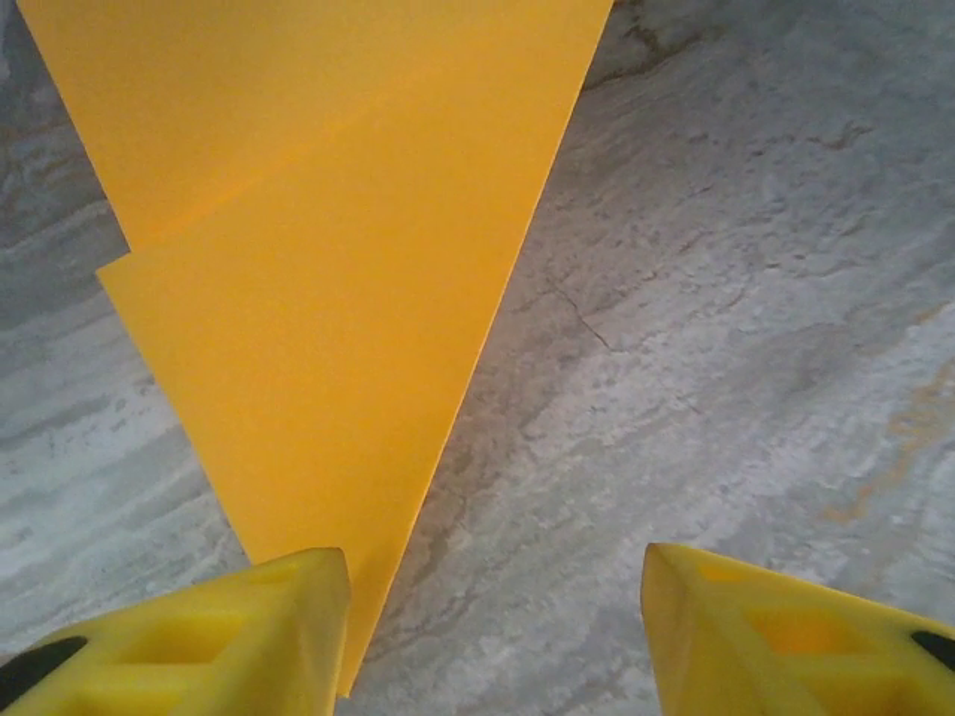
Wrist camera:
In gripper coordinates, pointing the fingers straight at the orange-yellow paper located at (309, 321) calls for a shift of 3.9 centimeters left and 2.6 centimeters up.
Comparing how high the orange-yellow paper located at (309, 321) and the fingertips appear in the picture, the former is higher.
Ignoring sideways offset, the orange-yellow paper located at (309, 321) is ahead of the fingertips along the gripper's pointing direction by 4.5 centimeters.
